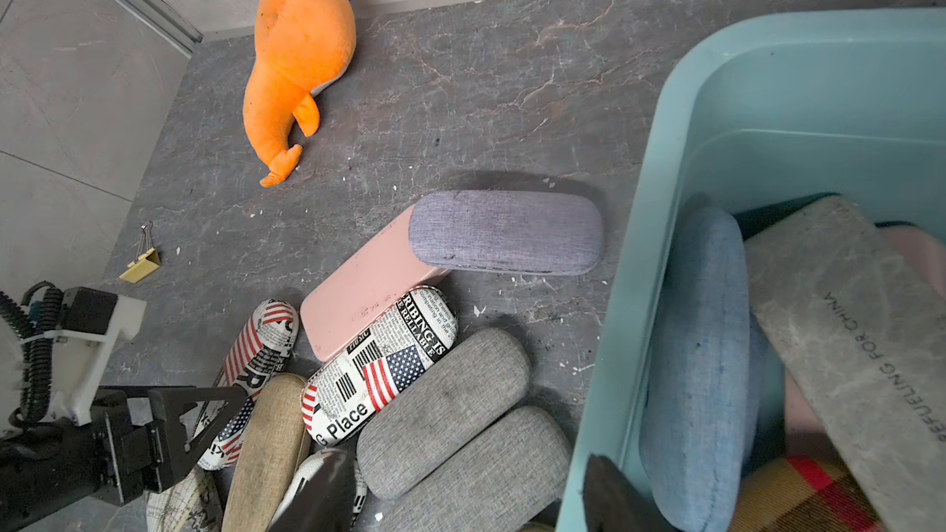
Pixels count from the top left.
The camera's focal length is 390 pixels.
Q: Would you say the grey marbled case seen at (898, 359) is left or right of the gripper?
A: I'd say right.
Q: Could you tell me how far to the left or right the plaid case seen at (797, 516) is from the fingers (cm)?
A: My estimate is 15.5 cm to the right.
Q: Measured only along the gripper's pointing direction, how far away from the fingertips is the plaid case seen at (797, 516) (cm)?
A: Approx. 5.2 cm.
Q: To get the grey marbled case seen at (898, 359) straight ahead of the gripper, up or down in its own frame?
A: It's down.
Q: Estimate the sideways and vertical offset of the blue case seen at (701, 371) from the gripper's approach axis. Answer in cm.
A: The alignment correction needed for the blue case seen at (701, 371) in gripper coordinates is 10.9 cm to the right and 4.4 cm down.
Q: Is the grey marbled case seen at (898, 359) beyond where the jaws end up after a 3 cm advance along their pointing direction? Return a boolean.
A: True
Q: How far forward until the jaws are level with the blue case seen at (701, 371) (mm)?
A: It's 80 mm.
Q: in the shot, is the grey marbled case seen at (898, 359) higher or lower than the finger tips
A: The grey marbled case seen at (898, 359) is higher in the shot.
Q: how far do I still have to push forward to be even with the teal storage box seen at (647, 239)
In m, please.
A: I'd say 0.071 m.
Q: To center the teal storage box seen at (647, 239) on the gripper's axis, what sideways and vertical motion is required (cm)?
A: Move 6.5 cm to the right and 2.5 cm up.
